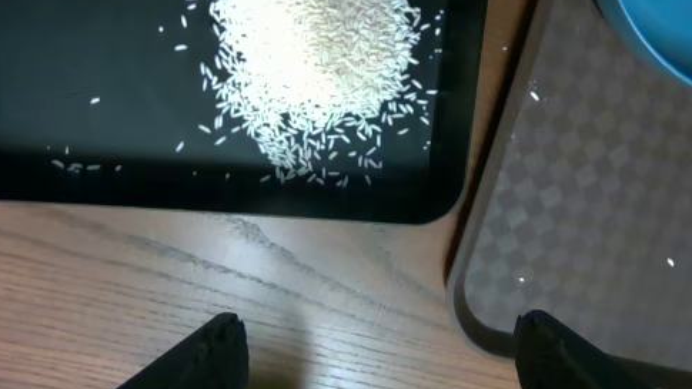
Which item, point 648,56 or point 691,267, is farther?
point 691,267

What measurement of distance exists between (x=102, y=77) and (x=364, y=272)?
0.598ft

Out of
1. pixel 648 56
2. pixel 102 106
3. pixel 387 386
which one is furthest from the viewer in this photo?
pixel 387 386

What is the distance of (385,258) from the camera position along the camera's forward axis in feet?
0.936

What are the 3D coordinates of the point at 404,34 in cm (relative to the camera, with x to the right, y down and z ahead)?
(3.3, -8.9, 25.3)

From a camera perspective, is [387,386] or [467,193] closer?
[467,193]

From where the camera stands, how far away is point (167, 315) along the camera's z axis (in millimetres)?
285

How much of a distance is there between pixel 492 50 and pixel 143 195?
0.210 m

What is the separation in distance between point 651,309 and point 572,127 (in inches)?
5.50

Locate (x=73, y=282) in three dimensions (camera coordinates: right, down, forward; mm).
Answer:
(-156, 50, 277)

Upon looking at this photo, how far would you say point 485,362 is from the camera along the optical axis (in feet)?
1.004

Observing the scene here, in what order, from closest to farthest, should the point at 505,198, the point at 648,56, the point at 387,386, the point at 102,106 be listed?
the point at 648,56 < the point at 102,106 < the point at 505,198 < the point at 387,386

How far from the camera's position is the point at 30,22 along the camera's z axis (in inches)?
9.59

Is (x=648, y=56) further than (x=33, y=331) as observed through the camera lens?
No

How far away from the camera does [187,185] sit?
0.264 meters

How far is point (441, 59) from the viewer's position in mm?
256

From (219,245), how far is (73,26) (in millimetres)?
139

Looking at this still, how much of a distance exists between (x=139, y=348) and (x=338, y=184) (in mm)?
156

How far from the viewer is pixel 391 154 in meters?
0.268

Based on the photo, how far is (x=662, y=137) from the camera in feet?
0.899

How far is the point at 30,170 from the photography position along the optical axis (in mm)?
258

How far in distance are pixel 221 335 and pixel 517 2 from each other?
248mm

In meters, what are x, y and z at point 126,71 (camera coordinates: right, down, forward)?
(-0.116, -0.065, 0.251)
